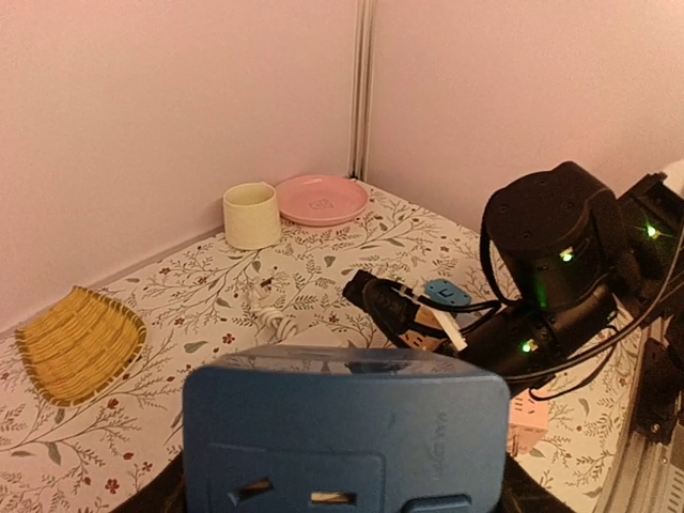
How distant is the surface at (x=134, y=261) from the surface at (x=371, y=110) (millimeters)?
Around 618mm.

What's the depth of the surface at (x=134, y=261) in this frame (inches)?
Around 22.8in.

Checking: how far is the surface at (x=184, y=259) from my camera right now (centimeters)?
Around 58.0cm.

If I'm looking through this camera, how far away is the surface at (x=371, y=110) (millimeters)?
Around 825mm.

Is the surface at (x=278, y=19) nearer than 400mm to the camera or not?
No.

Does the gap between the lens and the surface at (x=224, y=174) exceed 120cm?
No.

